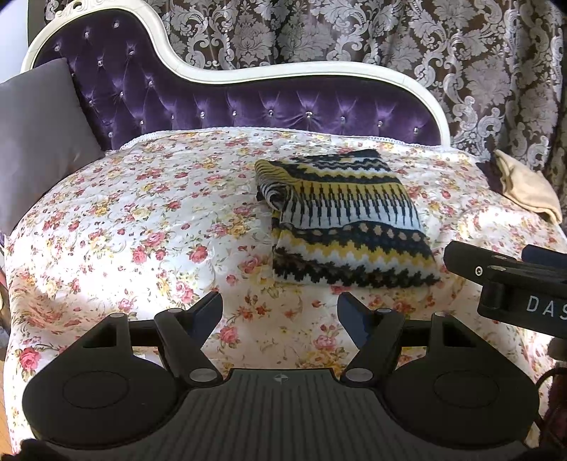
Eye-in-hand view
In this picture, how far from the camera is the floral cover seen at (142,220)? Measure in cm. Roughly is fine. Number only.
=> 35
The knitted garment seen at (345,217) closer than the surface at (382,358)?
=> nope
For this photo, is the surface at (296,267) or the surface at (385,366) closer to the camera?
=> surface at (385,366)
